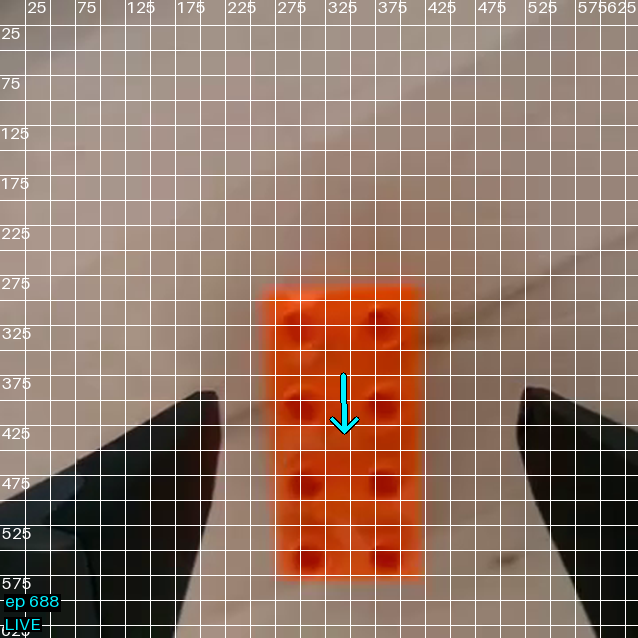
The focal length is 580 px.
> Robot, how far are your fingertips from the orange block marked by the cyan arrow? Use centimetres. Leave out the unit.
1.2
